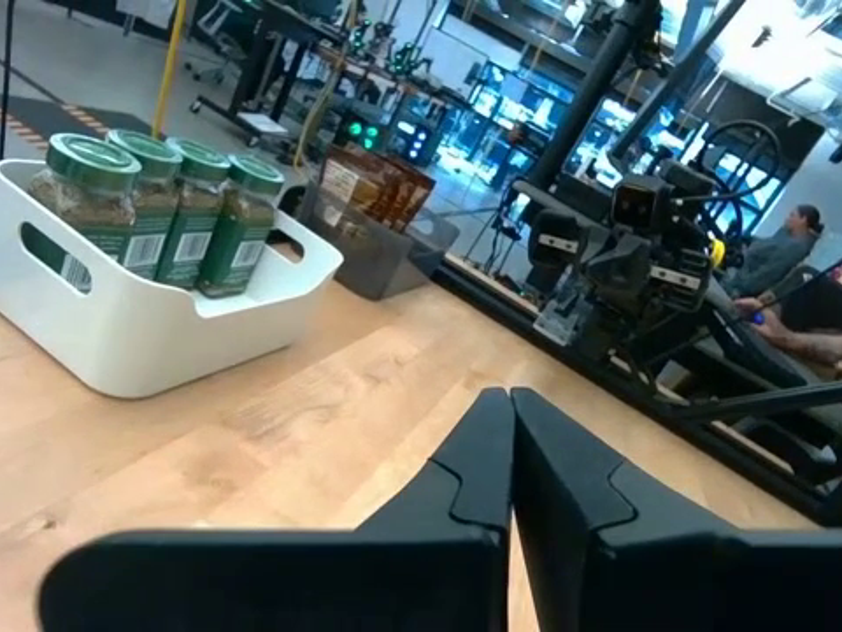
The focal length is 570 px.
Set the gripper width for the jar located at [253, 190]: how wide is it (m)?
Close to 0.041 m.
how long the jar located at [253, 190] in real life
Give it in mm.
It's 112 mm long.
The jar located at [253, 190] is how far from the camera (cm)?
Around 42.6 cm.
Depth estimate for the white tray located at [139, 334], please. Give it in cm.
I'd estimate 29.3 cm.
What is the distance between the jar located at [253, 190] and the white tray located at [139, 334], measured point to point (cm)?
Roughly 17.0 cm in a straight line.
